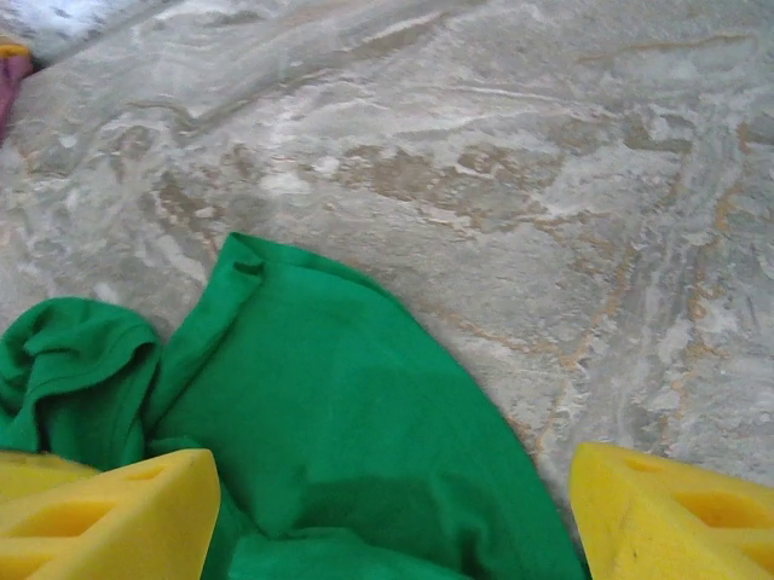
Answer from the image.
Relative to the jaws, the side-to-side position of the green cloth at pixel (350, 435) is 1.8 cm to the left.
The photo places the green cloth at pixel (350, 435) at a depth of 20.8 cm.
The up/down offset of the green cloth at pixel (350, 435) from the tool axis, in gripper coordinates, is 7.5 cm down.
